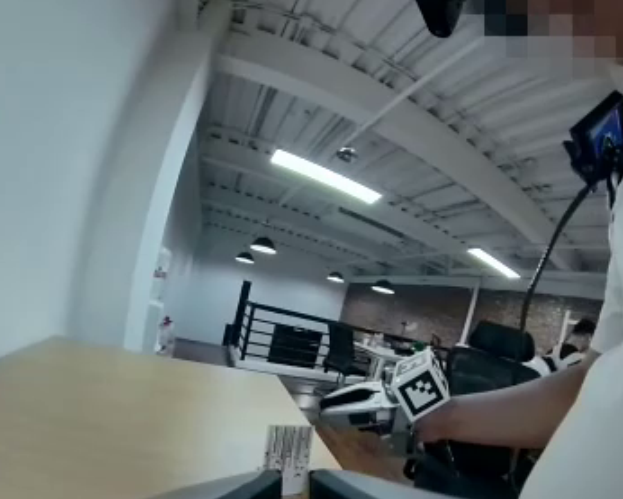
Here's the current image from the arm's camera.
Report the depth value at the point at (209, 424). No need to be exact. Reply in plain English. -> The distance between the lens and the point at (209, 424) is 21 inches.
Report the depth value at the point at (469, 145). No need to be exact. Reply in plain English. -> The distance between the lens and the point at (469, 145) is 104 inches.
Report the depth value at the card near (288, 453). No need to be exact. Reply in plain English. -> The distance between the lens and the card near (288, 453) is 15 inches.
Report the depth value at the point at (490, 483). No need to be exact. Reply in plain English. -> The distance between the lens and the point at (490, 483) is 33 inches.
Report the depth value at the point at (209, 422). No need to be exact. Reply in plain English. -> The distance between the lens and the point at (209, 422) is 22 inches.
